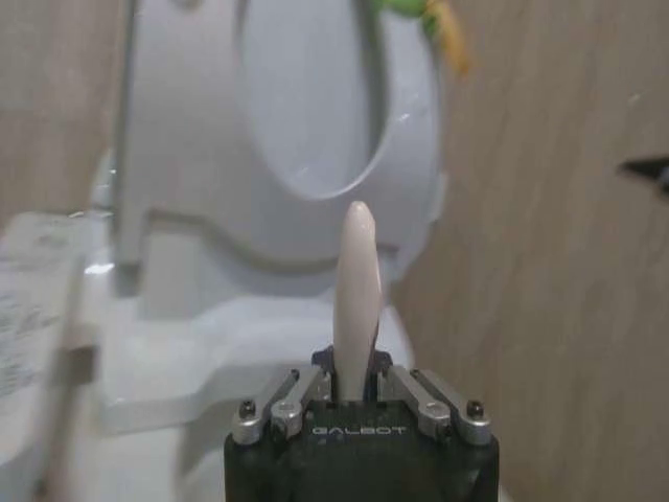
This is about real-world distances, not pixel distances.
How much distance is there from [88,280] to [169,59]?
7.28 inches

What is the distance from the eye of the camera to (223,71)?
12.39 inches

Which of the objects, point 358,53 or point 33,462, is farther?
point 358,53

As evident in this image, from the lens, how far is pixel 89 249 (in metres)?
0.349

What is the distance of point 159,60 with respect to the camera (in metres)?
0.288

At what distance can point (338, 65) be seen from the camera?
1.522ft

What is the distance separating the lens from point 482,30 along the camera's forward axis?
73.8 cm

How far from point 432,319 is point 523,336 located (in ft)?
0.718

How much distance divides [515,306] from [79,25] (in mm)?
848

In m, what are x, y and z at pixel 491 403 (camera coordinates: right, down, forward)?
(0.316, 0.225, 0.698)

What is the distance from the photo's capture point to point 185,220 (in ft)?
1.122

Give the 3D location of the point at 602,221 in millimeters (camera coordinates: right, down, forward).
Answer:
(435, -45, 555)

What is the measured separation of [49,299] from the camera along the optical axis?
271mm

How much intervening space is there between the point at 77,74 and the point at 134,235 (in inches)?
14.95

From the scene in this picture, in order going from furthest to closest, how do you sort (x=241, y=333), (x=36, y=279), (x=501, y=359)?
(x=501, y=359) → (x=241, y=333) → (x=36, y=279)

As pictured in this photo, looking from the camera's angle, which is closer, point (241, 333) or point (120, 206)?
point (120, 206)

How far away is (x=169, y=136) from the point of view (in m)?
0.305

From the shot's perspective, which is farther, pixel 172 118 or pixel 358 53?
pixel 358 53

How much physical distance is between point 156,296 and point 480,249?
63.0cm

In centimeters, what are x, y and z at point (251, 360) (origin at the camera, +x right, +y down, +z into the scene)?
(-9.8, 8.6, 38.1)

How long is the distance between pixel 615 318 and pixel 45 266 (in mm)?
744

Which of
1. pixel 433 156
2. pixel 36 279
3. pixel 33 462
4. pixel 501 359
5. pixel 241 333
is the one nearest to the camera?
pixel 33 462

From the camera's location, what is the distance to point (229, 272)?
39.1 centimetres
